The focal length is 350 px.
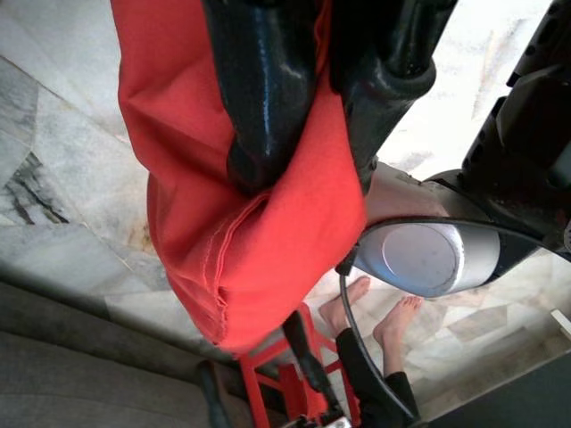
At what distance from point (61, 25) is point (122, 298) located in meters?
0.78

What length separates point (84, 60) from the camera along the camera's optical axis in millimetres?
714

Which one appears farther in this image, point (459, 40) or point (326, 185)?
point (459, 40)

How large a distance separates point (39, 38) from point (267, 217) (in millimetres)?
850

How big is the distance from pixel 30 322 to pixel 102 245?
24.5 cm

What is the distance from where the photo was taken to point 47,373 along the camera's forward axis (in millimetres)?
809

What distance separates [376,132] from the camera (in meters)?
0.06

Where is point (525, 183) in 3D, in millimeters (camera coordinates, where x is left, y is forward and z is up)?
(-141, 206, 18)

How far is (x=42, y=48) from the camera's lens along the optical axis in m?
0.69

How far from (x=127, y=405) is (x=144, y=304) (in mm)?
329

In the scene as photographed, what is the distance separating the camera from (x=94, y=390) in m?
0.85

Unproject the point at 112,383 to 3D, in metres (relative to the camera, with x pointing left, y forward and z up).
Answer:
(0.449, 0.897, -0.438)

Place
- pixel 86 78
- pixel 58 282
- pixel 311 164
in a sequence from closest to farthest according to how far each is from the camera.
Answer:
pixel 311 164 < pixel 86 78 < pixel 58 282

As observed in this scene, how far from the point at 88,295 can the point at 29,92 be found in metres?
0.62

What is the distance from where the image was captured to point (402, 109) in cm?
6.2

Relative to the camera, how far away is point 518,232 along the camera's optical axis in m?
0.23

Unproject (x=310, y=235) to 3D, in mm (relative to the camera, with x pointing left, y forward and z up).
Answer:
(-5, 72, -5)

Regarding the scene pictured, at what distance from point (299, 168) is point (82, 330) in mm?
1112

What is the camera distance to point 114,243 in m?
0.99

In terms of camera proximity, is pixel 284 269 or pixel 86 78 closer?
pixel 284 269

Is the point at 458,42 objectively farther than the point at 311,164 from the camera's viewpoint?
Yes

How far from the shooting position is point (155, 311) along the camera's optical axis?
118.5 centimetres

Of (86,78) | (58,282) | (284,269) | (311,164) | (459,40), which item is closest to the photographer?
(311,164)
